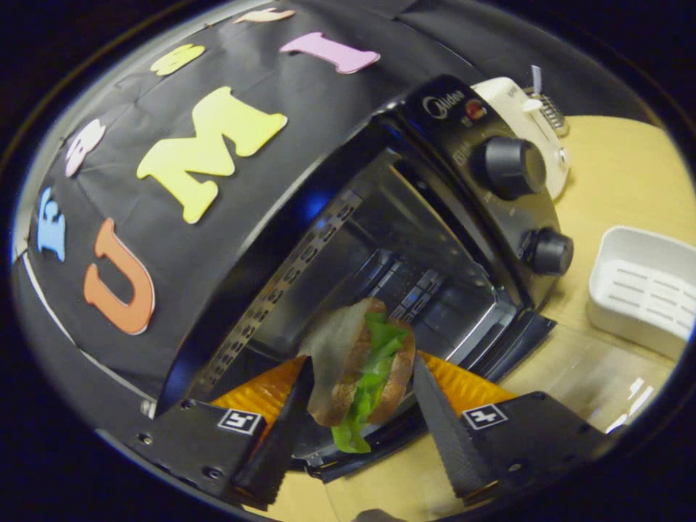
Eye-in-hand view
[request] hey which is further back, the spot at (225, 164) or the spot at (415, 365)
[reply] the spot at (225, 164)
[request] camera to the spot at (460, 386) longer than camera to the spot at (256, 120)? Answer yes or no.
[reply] no
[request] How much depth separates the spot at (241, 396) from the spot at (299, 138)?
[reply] approximately 38.8 cm
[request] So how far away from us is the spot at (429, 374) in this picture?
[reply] approximately 9.7 cm
